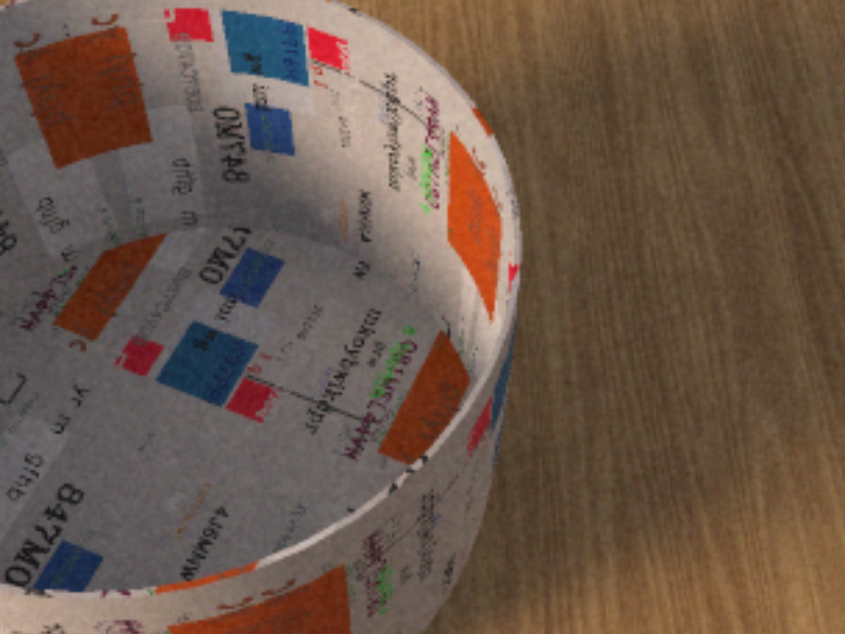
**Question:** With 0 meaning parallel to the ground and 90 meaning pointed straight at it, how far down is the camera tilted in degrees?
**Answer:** 56°

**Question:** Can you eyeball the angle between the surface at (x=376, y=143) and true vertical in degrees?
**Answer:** 1°

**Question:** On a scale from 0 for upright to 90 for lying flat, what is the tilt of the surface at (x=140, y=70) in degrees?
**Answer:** 1°

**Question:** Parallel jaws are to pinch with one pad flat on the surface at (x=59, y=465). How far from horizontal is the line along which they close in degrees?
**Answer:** 90°

